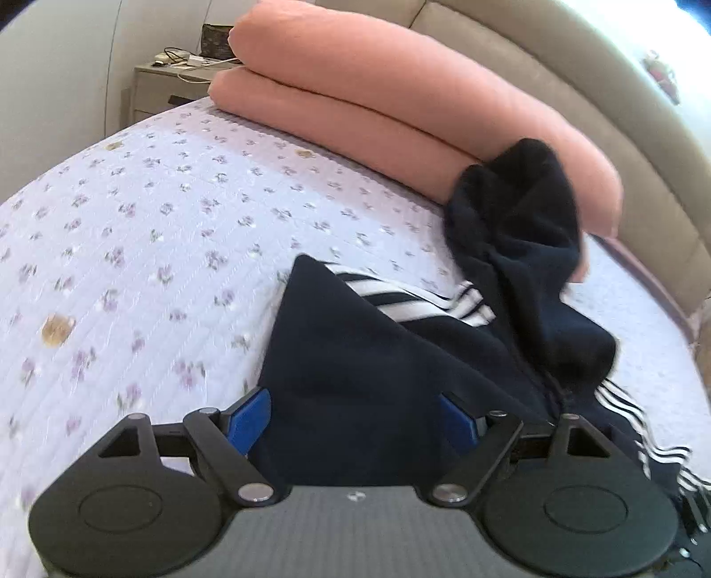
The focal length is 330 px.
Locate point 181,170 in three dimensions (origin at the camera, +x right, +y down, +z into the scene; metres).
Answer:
(-0.171, -0.133, 0.263)

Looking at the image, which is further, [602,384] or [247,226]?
[602,384]

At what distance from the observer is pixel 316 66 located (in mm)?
301

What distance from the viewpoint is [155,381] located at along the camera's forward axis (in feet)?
0.49

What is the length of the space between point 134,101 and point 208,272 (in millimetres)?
1132

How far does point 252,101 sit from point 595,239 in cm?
97.8

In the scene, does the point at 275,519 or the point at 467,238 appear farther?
the point at 467,238

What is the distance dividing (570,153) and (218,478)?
1.541ft

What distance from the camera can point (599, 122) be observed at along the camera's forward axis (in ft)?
2.26

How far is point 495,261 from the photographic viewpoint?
0.953 ft

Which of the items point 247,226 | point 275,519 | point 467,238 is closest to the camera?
point 275,519

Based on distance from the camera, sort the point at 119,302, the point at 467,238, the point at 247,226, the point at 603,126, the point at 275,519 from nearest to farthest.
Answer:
the point at 275,519 < the point at 119,302 < the point at 247,226 < the point at 467,238 < the point at 603,126

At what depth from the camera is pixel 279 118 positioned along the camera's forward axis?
356 mm

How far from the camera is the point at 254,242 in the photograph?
9.61 inches

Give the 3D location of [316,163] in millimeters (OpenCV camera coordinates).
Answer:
(-52, -172, 362)

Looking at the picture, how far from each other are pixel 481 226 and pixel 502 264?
0.07 meters

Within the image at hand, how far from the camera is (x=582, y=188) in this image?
0.34 metres

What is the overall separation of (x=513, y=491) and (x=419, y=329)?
176 millimetres

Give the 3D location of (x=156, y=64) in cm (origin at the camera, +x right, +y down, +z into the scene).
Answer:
(-68.3, -81.8, 71.0)

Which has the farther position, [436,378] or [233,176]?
[233,176]

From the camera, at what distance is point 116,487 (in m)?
0.05

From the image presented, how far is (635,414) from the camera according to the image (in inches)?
12.31

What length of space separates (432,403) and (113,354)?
18.4cm
